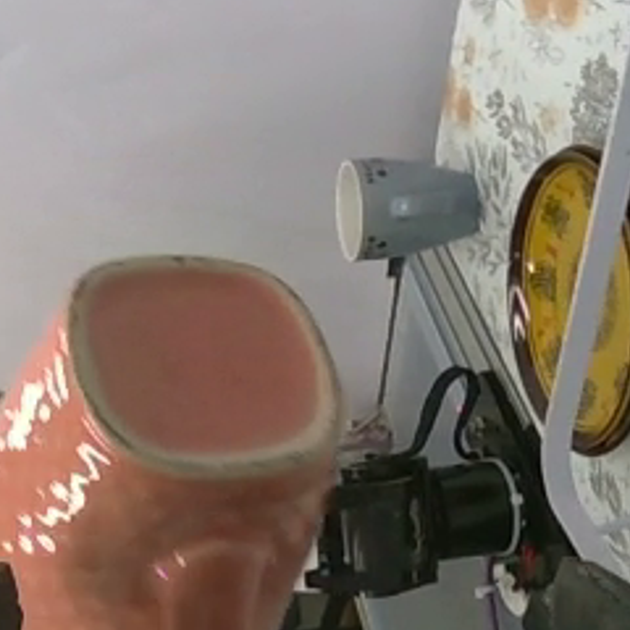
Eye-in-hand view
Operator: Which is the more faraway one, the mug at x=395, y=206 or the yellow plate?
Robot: Farther: the mug
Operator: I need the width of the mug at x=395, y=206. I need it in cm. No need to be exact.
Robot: roughly 6 centimeters
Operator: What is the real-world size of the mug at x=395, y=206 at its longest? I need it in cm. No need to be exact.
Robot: It measures roughly 10 centimeters.
